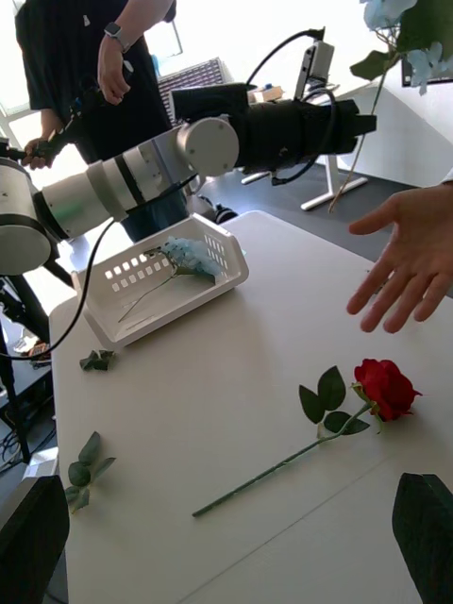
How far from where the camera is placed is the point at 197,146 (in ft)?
1.41

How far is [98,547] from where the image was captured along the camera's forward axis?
484mm

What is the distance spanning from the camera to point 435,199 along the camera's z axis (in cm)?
35.9

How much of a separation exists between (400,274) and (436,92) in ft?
7.74

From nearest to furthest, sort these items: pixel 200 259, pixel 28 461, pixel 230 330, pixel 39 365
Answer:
pixel 230 330 → pixel 200 259 → pixel 28 461 → pixel 39 365

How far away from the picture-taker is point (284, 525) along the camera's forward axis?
0.44 meters

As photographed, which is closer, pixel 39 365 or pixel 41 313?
pixel 41 313

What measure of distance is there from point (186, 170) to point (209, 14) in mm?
4446

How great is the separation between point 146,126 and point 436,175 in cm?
198.3

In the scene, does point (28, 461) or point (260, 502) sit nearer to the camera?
point (260, 502)

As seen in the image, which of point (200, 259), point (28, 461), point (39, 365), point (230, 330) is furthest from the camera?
point (39, 365)

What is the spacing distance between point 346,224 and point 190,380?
2156mm

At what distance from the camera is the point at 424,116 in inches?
89.58

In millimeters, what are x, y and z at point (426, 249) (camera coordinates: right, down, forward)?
(208, -55, 375)

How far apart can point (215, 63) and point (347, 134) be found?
441.4 centimetres

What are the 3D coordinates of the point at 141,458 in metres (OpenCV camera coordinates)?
(-0.126, 0.242, 0.577)

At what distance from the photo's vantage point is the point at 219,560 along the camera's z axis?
432 millimetres

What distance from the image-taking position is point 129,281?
3.307 feet

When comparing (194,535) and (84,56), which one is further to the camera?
(84,56)

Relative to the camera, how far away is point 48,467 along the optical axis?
1.47 m

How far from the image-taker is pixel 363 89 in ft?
8.24

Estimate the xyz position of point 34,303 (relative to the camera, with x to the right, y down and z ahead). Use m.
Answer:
(-0.592, 0.000, 1.166)

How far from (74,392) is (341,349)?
528 mm
